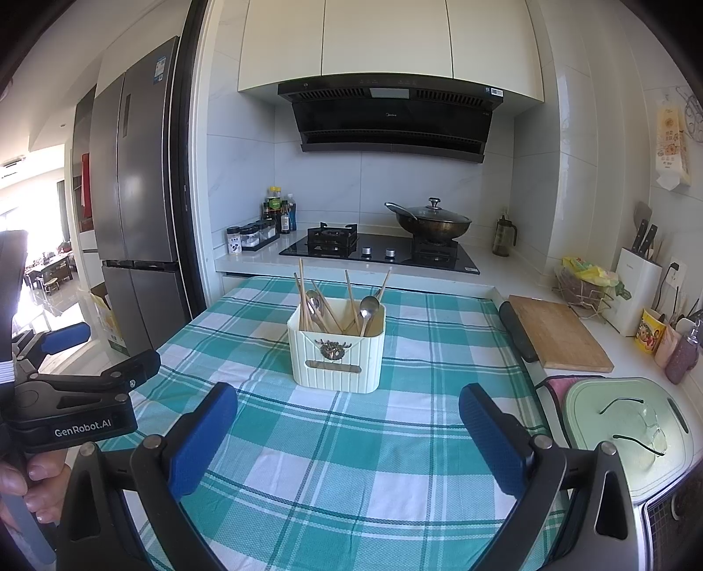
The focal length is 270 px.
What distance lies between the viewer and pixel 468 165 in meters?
1.110

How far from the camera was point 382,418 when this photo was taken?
418 mm

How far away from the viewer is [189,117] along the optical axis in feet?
2.173

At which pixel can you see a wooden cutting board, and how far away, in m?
(558,334), 0.484 m

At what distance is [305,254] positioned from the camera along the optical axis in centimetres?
100.5

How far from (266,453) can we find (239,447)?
4.4cm

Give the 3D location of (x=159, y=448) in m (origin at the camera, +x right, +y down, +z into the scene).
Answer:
(-0.062, 0.048, 0.064)

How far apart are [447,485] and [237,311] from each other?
668mm

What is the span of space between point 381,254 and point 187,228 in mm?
750

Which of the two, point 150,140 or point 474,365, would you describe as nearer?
point 474,365

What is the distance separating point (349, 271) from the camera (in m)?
0.872

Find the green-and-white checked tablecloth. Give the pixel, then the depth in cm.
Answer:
[352, 439], 37.8 cm

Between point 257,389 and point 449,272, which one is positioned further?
point 449,272

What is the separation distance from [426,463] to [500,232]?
45.16 inches

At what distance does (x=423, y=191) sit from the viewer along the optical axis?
1.223 metres

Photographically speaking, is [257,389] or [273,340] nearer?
[257,389]

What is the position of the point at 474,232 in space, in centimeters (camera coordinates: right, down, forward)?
(65.3, -36.8, 124.4)

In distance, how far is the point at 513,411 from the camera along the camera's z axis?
40.3 centimetres

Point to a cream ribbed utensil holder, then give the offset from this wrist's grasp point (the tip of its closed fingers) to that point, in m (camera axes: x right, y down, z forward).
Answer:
[337,356], offset (-0.016, 0.049, 0.304)

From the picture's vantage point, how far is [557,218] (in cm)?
69.9
